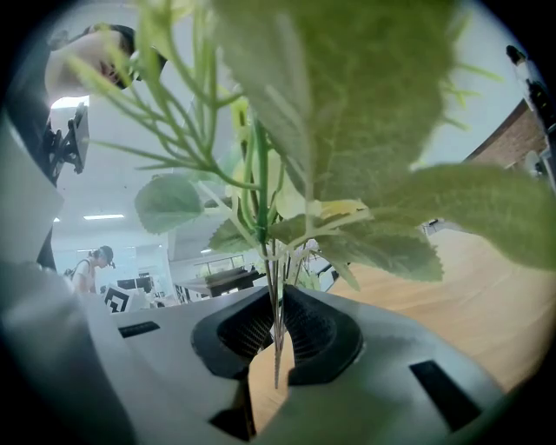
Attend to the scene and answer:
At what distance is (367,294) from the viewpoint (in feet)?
1.352

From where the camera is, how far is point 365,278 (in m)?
0.561

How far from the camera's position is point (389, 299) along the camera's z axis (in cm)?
31.1

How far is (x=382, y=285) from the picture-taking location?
0.416m

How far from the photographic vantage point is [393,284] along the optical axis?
376 mm
